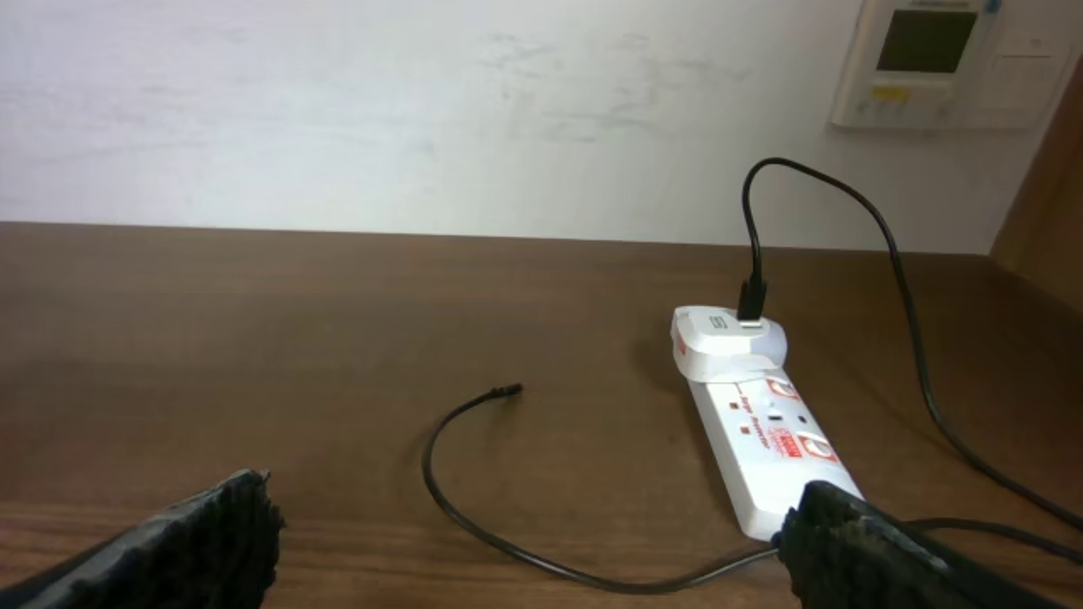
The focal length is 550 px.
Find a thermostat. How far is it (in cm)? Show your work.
Position in the image: (916, 61)
Endpoints: (846, 64), (984, 64)
Size in the image = 984 − 846 = 138 px
Real size ≈ 13.5 cm
Depth = focal length × real size ÷ size in the image = 550 × 13.5 ÷ 138 = 53.8 cm
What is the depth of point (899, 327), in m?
0.489
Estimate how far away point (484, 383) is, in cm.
39.6
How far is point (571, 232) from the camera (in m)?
0.623
